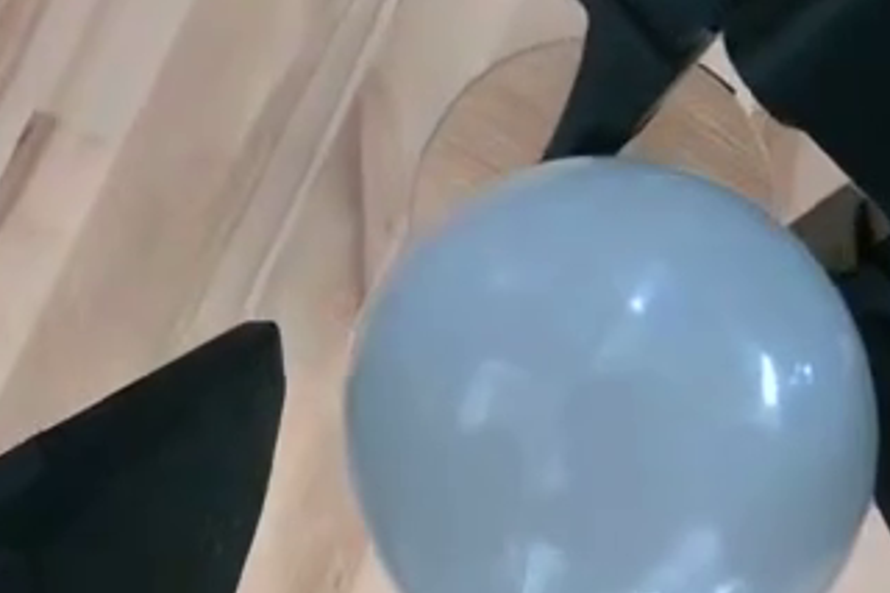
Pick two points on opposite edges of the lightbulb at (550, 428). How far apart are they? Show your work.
Actual span ≈ 5.8 cm
Edges: (349, 428), (877, 428)
Apparent span = 877 − 349 = 528 px
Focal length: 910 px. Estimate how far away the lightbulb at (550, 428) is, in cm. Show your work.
Depth = focal length × actual span / apparent span = 910 × 5.8 / 528 = 10.0 cm
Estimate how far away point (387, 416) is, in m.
0.101
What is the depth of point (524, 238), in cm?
10.0
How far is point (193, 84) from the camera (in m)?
0.450
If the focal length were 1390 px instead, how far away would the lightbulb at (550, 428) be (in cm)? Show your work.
Depth = focal length × actual span / apparent span = 1390 × 5.8 / 528 = 15.3 cm
